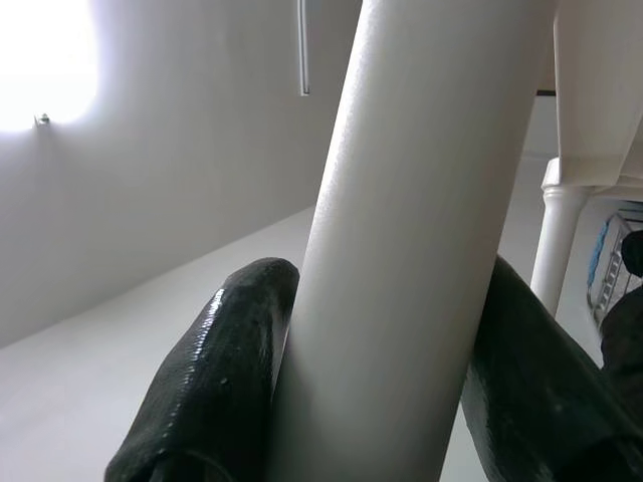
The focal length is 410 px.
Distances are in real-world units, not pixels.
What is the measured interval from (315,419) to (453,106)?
5.3 cm

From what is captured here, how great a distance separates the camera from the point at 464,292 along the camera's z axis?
0.06m

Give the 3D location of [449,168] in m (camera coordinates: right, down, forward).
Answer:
(0.019, -0.011, 0.063)

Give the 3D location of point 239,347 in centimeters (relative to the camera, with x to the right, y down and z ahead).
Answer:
(-1.3, 1.6, 6.3)

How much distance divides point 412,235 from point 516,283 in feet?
0.07

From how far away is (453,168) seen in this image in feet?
0.21

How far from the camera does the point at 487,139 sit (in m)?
0.06

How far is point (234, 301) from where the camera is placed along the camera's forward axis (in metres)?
0.07

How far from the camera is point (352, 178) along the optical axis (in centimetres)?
6.8

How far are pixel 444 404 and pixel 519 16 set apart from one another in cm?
6.2

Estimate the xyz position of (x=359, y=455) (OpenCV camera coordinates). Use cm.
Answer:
(0.5, 3.2, 6.2)

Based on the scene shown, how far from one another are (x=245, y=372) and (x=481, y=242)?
41mm

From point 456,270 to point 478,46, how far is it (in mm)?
35

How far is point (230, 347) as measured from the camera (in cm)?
6.2

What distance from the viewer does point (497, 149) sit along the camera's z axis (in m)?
0.07

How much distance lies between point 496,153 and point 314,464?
0.184ft

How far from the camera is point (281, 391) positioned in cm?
6.8

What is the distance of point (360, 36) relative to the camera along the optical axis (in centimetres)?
7.2
